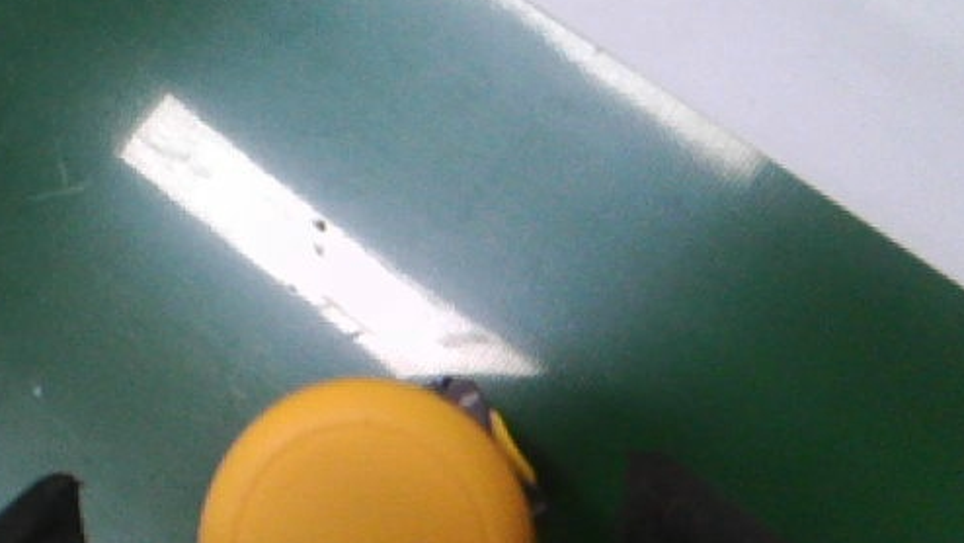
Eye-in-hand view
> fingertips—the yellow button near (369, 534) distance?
1.1 centimeters
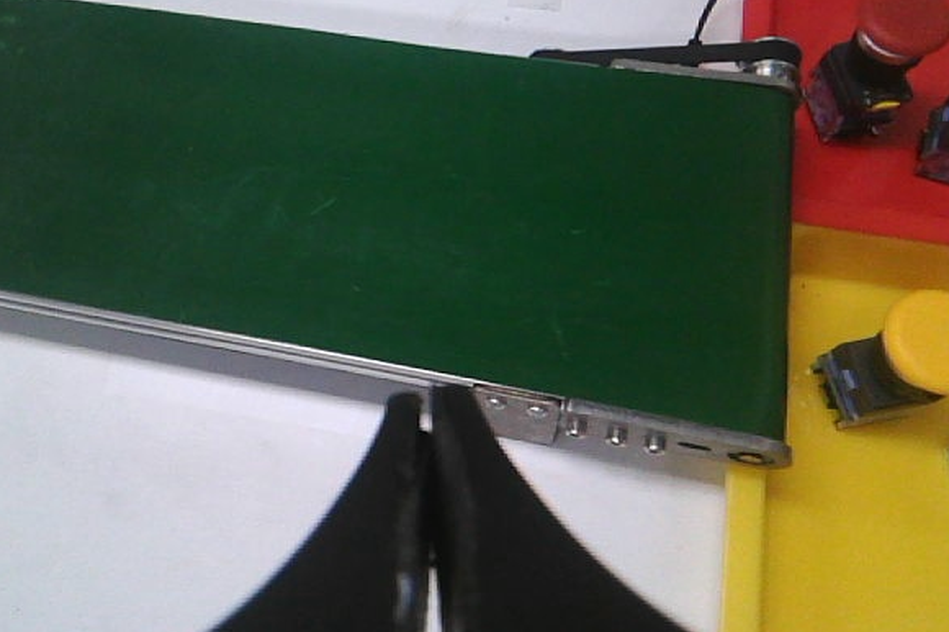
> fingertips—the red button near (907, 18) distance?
32.6 centimeters
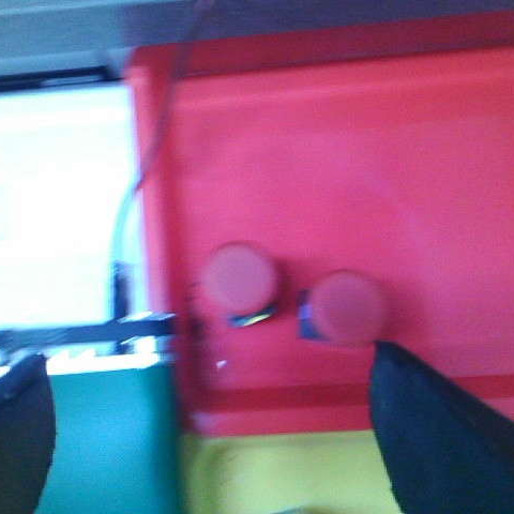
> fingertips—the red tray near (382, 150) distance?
27.3 centimeters
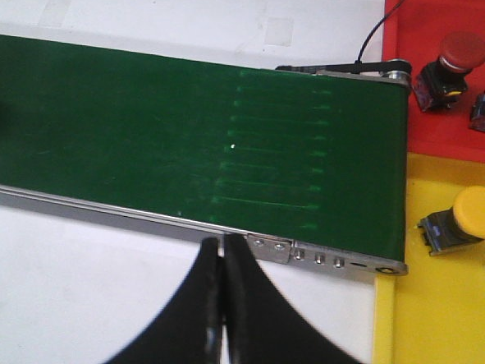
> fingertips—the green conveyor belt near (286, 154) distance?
21.5 centimeters
